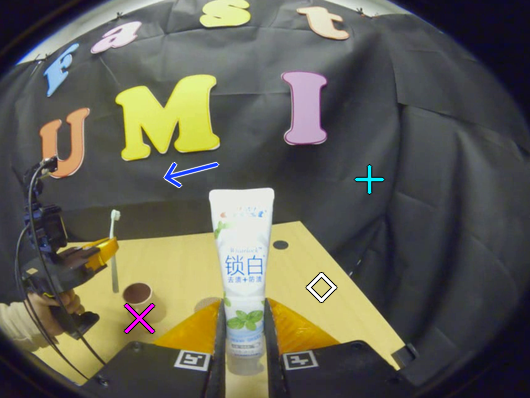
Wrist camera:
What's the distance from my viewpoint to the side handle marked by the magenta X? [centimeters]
The distance from the camera to the side handle marked by the magenta X comes out to 26 cm.
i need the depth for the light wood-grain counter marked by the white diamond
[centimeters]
Relative to the camera, the light wood-grain counter marked by the white diamond sits at a depth of 47 cm.
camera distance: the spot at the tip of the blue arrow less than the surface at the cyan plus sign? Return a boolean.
True
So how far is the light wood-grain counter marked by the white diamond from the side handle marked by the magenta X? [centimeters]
The real-world distance between the light wood-grain counter marked by the white diamond and the side handle marked by the magenta X is approximately 45 cm.
